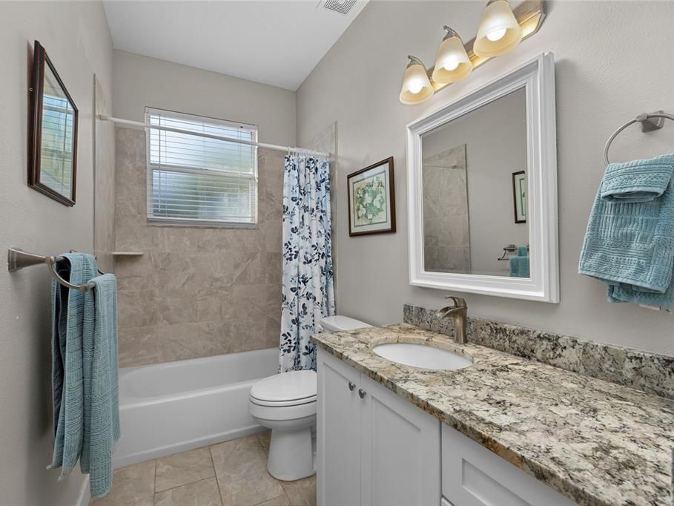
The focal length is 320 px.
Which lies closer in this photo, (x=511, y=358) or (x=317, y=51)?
(x=511, y=358)

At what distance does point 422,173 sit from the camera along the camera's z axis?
1.58m

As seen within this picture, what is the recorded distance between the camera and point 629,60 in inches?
35.7

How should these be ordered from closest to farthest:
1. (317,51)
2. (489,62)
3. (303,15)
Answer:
(489,62)
(303,15)
(317,51)

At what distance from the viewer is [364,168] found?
201cm

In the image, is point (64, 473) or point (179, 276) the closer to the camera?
point (64, 473)

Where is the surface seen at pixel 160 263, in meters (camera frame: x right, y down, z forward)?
(-1.38, 0.08, 2.41)

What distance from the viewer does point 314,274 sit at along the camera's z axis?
89.7 inches

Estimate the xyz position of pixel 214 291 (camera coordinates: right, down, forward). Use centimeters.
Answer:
(-102, 32, 260)

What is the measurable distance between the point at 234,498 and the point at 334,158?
7.06ft

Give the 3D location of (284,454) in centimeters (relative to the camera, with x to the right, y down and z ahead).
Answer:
(-29, 111, 174)

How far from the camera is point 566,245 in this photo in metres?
1.04

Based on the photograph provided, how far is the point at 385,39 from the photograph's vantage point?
1831 mm

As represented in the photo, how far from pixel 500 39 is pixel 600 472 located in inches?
50.2

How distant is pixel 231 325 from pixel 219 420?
2.60 ft

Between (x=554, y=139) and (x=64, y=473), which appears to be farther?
(x=554, y=139)

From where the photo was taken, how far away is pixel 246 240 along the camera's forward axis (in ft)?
8.94

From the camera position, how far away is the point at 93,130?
1679mm

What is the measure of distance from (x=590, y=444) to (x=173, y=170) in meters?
2.79

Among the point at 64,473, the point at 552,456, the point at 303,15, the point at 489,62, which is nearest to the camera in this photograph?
the point at 552,456

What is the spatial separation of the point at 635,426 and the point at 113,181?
2782mm

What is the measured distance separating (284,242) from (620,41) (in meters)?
1.86

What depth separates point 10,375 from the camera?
2.52 ft
